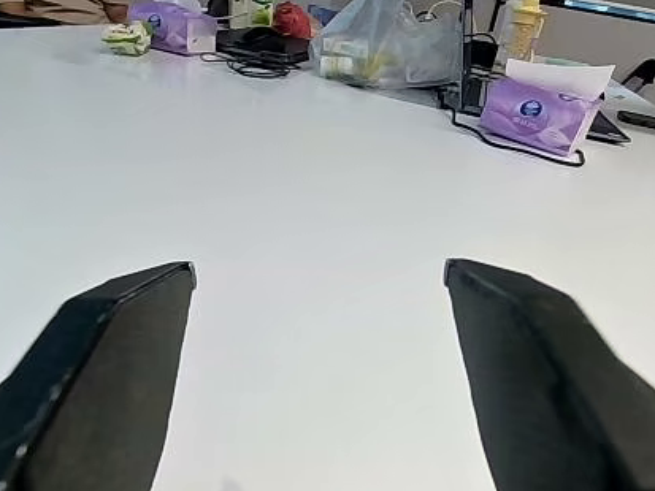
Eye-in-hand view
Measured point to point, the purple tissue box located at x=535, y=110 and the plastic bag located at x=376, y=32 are 306 mm apart.
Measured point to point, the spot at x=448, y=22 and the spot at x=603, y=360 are 829 mm apart.
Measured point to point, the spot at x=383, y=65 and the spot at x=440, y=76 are 100 mm apart.
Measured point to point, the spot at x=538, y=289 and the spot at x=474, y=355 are 20 mm apart.
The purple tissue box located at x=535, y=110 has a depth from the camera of 602 mm.
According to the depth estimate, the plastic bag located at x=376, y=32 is 777 mm from the camera.
